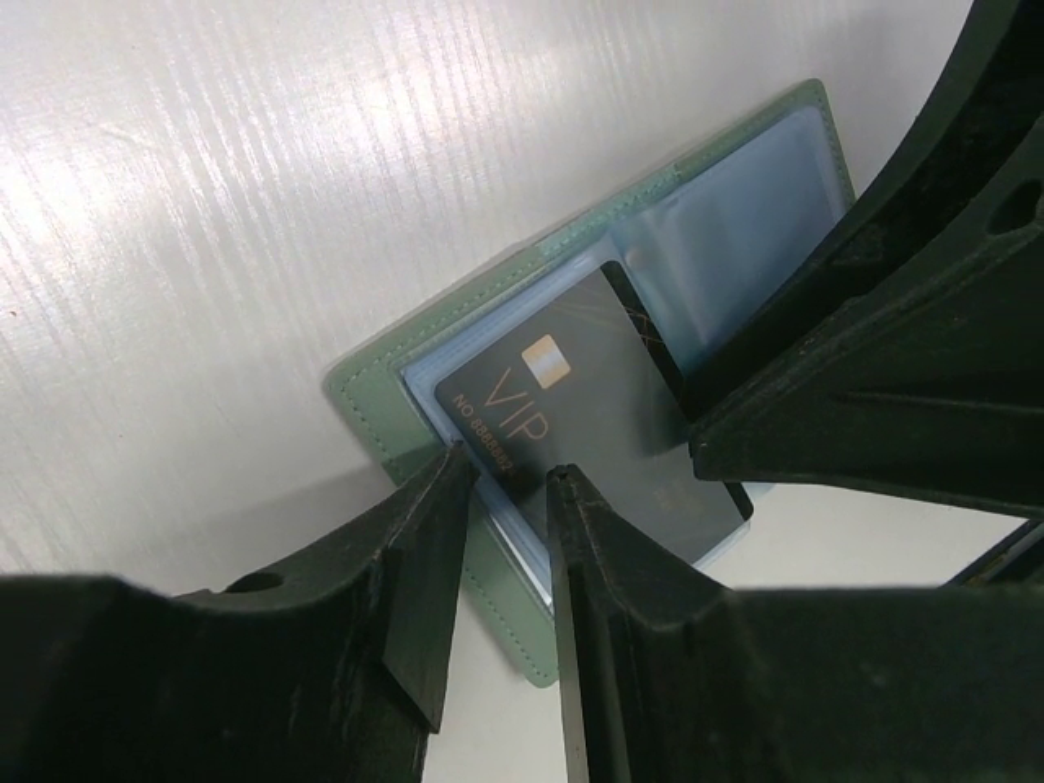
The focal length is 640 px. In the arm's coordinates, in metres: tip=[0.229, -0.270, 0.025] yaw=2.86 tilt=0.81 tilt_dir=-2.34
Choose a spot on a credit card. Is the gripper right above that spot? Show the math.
Credit card: at (578, 384)
Going straight down, the gripper lands at: (485, 470)
Gap right in the picture ≈ 0.025 m
Gap up in the picture ≈ 0.020 m
Picture right, in the arm's axes = (cos(yaw), sin(yaw)) = (cos(2.86), sin(2.86)) = (-0.961, 0.278)
Picture up, in the arm's axes = (-sin(yaw), cos(yaw)) = (-0.278, -0.961)
Move = gap right × picture right + gap up × picture up = 0.025 × (-0.961, 0.278) + 0.020 × (-0.278, -0.961) = (-0.030, -0.012) m
Goal = tip + move = (0.229, -0.270) + (-0.030, -0.012) = (0.199, -0.282) m
Distance to move = √((-0.030)² + (-0.012)²) = 0.032 m
Lined up (within 0.02 m)? 0.032 ≥ 0.02, so no
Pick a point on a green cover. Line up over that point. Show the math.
Green cover: at (367, 392)
Going straight down, the gripper lands at: (485, 470)
Gap right in the picture ≈ -0.027 m
Gap up in the picture ≈ 0.020 m
Picture right, in the arm's axes = (cos(yaw), sin(yaw)) = (cos(2.86), sin(2.86)) = (-0.961, 0.278)
Picture up, in the arm's axes = (-sin(yaw), cos(yaw)) = (-0.278, -0.961)
Move = gap right × picture right + gap up × picture up = -0.027 × (-0.961, 0.278) + 0.020 × (-0.278, -0.961) = (0.020, -0.027) m
Goal = tip + move = (0.229, -0.270) + (0.020, -0.027) = (0.249, -0.297) m
Distance to move = √(0.020² + (-0.027)²) = 0.034 m
Lined up already (within 0.02 m)? 0.034 ≥ 0.02, so no
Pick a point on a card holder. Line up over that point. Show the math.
Card holder: at (708, 235)
Going straight down, the gripper lands at: (485, 470)
Gap right in the picture ≈ 0.063 m
Gap up in the picture ≈ 0.057 m
Picture right, in the arm's axes = (cos(yaw), sin(yaw)) = (cos(2.86), sin(2.86)) = (-0.961, 0.278)
Picture up, in the arm's axes = (-sin(yaw), cos(yaw)) = (-0.278, -0.961)
Move = gap right × picture right + gap up × picture up = 0.063 × (-0.961, 0.278) + 0.057 × (-0.278, -0.961) = (-0.076, -0.037) m
Goal = tip + move = (0.229, -0.270) + (-0.076, -0.037) = (0.153, -0.307) m
Distance to move = √((-0.076)² + (-0.037)²) = 0.085 m
Lined up already (within 0.02 m)? 0.085 ≥ 0.02, so no
